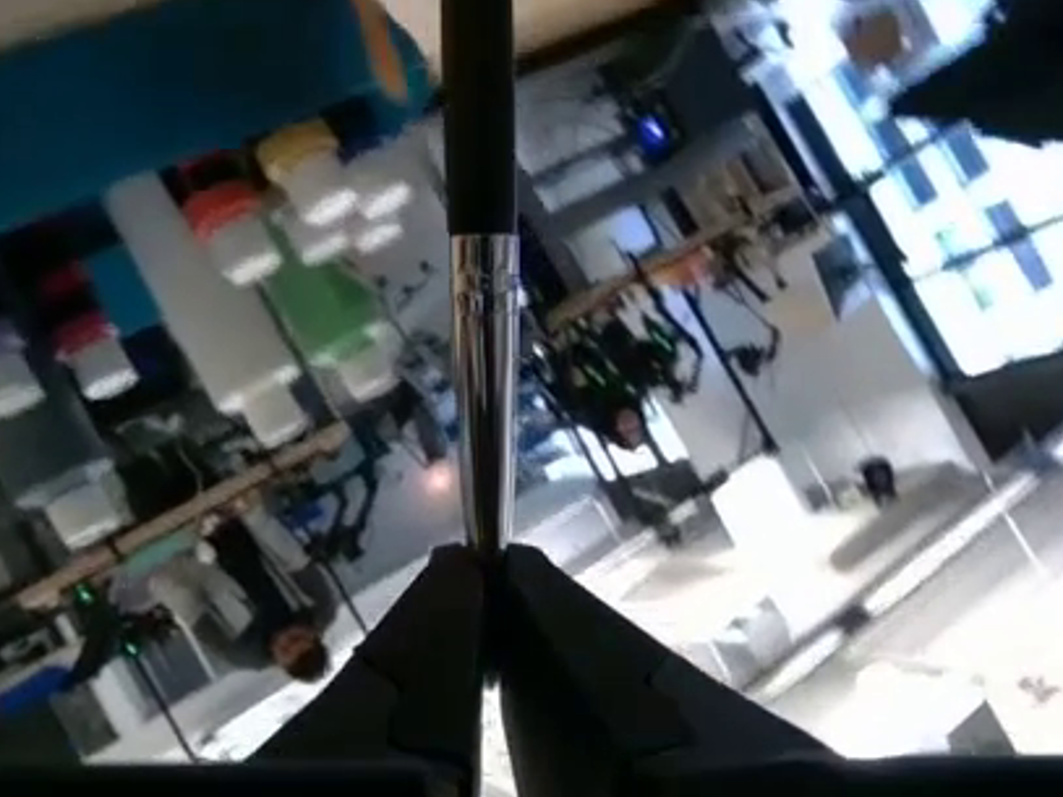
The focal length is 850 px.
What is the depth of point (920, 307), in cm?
416.3
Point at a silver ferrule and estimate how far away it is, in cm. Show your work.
Position in the image: (484, 254)
Opposite edges: (487, 236), (487, 555)
Size in pixels = 555 - 236 = 319 px
Physical size ≈ 3.7 cm
Distance from the camera = focal length · physical size / size in pixels = 850 · 3.7 / 319 = 9.9 cm
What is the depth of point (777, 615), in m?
4.08
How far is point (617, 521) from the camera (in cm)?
423.1
